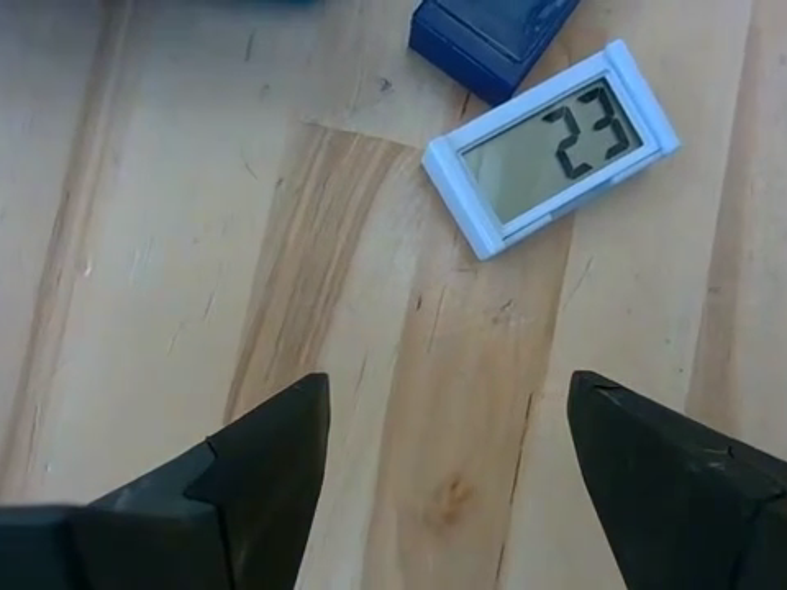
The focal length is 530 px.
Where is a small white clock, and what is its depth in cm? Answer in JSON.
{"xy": [561, 141], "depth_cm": 14.4}
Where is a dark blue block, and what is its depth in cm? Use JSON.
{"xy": [482, 38], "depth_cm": 14.1}
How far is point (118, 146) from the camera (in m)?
0.15
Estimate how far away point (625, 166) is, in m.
0.14
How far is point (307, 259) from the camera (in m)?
0.15
